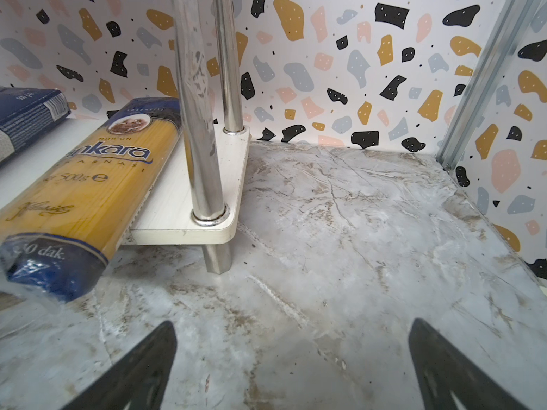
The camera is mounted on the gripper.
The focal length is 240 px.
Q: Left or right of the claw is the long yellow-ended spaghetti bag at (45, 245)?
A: left
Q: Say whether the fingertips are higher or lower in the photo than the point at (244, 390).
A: higher
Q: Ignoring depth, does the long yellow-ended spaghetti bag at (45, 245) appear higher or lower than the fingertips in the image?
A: higher
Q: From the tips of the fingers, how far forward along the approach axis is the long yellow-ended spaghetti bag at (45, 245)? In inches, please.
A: 1.6in
